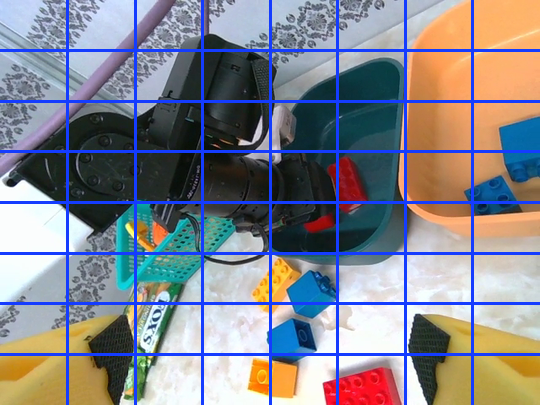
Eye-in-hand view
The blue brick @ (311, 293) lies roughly 27 centimeters from the fingertips.
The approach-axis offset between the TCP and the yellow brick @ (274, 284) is 26 centimeters.
